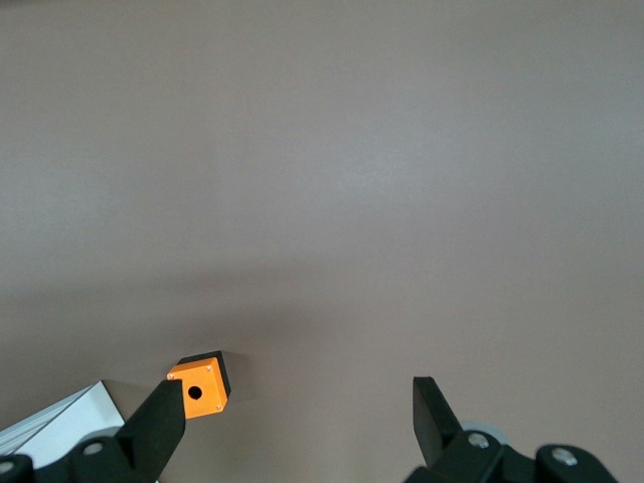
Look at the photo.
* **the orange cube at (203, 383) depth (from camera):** 60.0 centimetres
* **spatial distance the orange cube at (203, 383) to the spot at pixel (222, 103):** 44.2 centimetres
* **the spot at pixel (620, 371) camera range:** 67.3 centimetres
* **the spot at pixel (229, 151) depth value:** 62.6 centimetres
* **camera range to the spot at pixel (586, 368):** 67.2 centimetres
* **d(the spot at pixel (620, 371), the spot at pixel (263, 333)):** 62.4 centimetres
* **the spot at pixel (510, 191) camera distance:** 64.0 centimetres
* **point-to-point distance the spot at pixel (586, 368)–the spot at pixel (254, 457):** 60.1 centimetres
